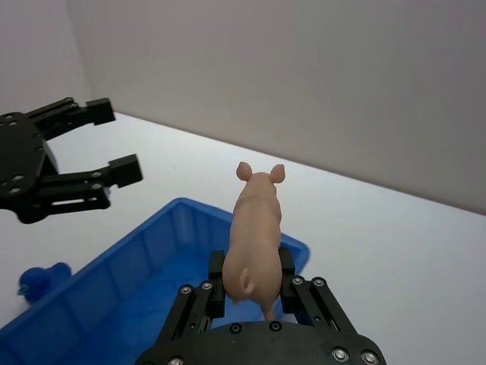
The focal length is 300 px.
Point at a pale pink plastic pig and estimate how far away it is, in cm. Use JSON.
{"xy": [254, 229], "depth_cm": 16.4}
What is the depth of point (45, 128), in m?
0.218
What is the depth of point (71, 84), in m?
0.761
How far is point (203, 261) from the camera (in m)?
0.371
